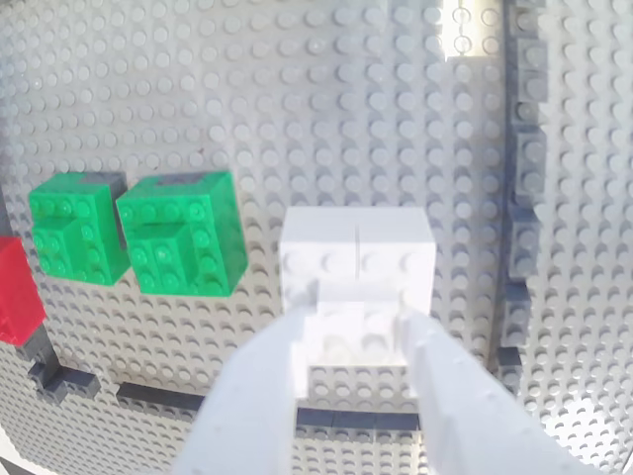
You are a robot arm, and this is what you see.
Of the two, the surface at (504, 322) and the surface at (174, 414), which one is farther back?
surface at (174, 414)

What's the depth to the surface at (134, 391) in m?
0.207

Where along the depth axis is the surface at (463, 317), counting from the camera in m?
0.173

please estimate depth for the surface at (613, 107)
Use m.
0.136

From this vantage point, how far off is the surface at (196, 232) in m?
0.149

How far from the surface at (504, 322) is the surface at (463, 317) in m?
0.026

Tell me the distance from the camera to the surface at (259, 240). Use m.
0.173

